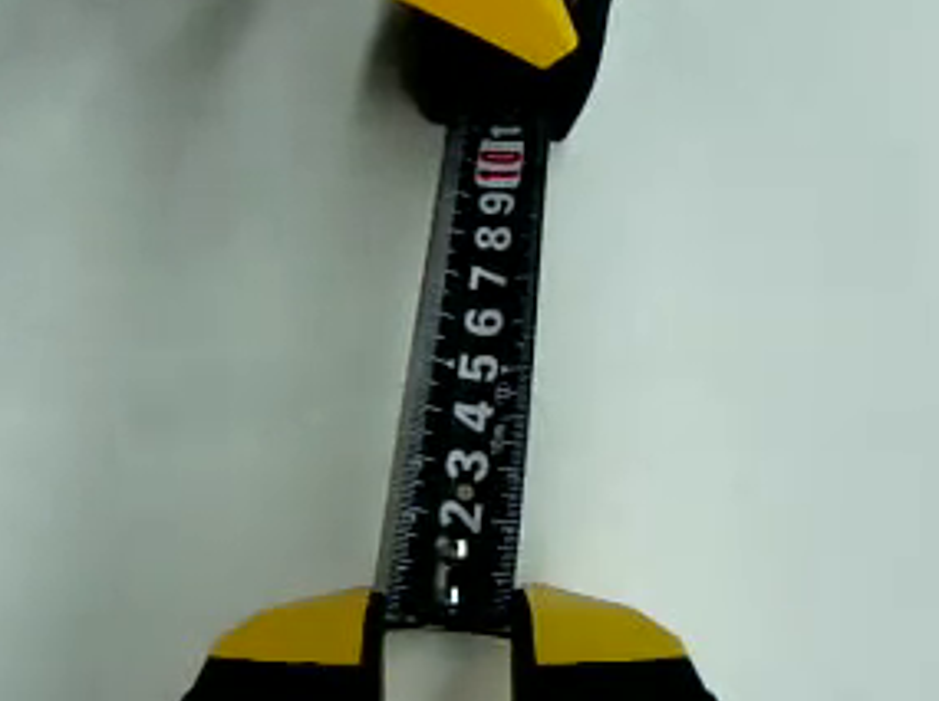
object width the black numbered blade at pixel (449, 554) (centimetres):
2.3
